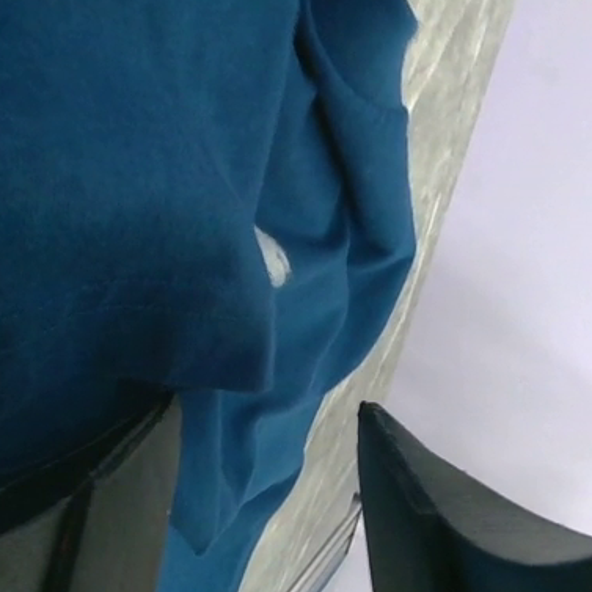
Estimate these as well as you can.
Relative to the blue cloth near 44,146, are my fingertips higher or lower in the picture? lower
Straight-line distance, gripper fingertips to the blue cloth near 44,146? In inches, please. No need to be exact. 3 inches
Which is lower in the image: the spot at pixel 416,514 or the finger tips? the spot at pixel 416,514
